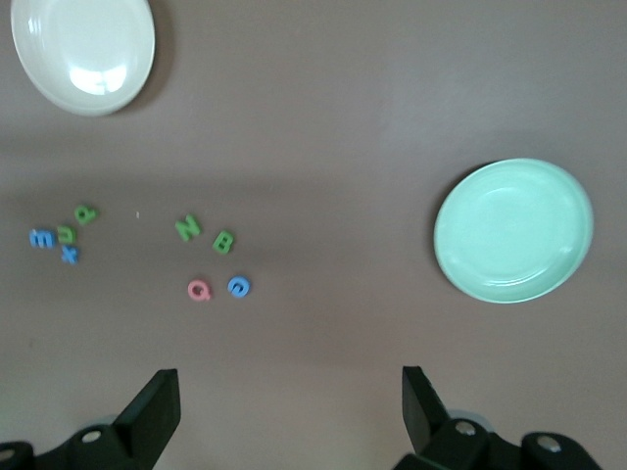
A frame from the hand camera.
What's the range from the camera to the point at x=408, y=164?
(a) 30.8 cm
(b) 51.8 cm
b
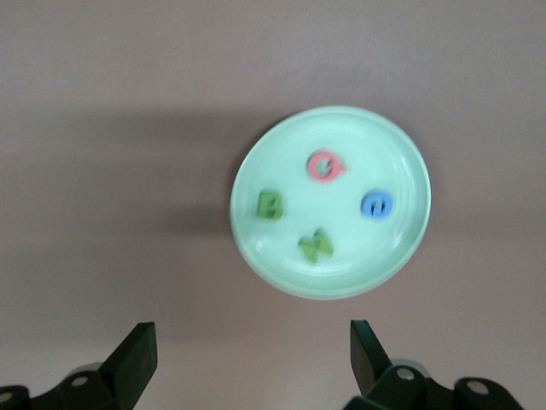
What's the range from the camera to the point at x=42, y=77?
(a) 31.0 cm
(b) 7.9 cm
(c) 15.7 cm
a
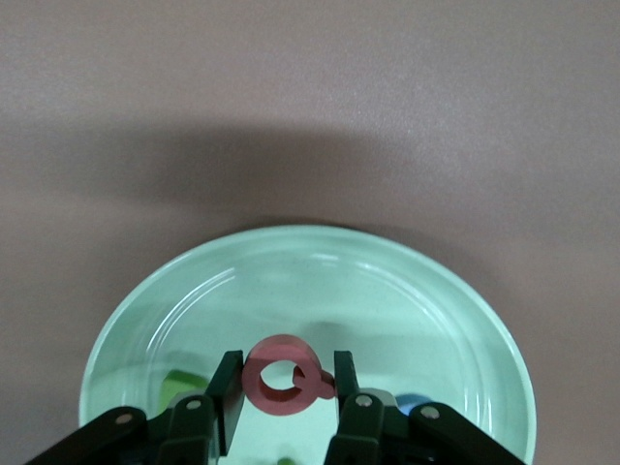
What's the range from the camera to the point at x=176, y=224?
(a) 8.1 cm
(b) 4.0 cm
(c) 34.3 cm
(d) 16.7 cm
d
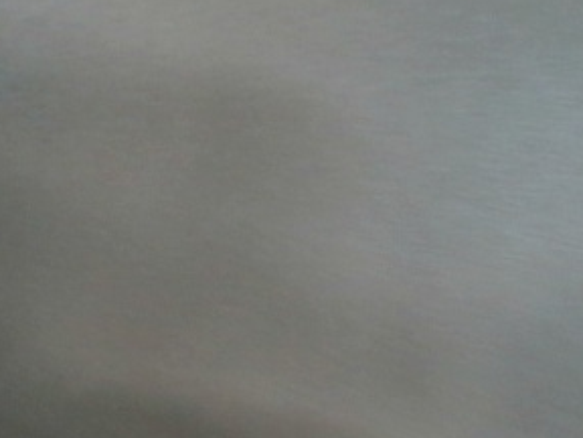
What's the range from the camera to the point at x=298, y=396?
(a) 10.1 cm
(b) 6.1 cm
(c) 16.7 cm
c
